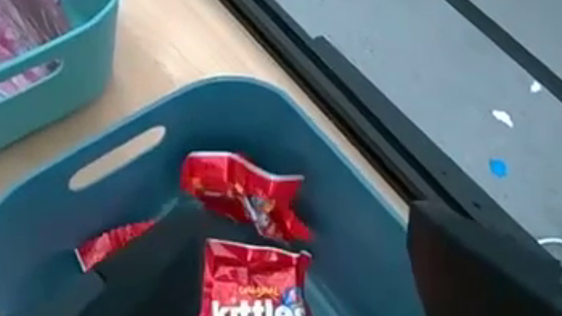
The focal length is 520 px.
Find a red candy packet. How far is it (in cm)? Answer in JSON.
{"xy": [248, 193], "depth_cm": 25.1}
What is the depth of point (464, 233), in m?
0.09
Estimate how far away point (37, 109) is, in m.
0.27
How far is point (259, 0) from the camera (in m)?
0.34
